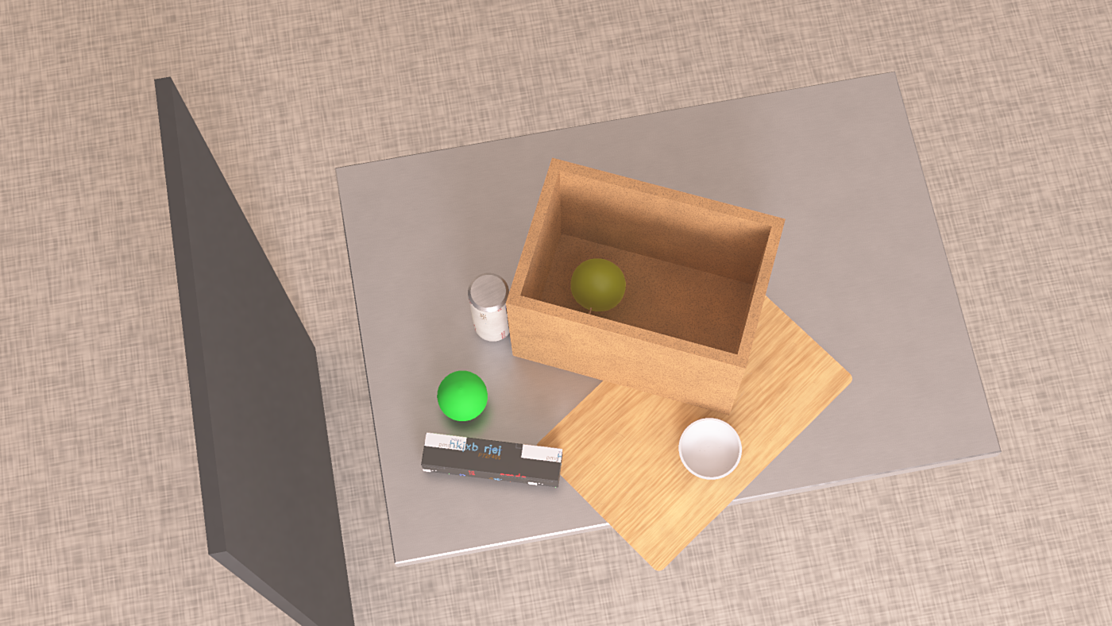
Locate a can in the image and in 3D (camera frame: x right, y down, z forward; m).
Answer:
[489, 306], at (-0.084, -0.009, 2.001)

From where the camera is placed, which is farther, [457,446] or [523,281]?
[457,446]

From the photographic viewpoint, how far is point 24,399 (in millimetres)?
2943

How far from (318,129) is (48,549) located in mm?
946

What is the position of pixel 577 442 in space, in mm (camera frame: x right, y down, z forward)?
(28, 171, 2080)

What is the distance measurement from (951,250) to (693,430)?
114.2 centimetres

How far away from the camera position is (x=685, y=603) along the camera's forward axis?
280.9 centimetres

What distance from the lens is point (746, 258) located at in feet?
6.763

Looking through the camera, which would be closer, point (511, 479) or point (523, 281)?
point (523, 281)

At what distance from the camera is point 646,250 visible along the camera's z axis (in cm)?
213.9

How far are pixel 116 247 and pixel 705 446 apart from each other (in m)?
1.455

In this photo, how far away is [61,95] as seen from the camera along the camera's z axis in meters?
3.141

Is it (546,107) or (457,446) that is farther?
(546,107)

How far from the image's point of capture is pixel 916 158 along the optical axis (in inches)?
86.77

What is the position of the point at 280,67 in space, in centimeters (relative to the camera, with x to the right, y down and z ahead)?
(-55.2, -49.3, 315.5)

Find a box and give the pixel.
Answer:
(492, 459)

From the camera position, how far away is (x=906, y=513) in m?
2.855

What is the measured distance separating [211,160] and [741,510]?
4.042 ft

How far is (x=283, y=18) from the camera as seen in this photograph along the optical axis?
10.463 ft
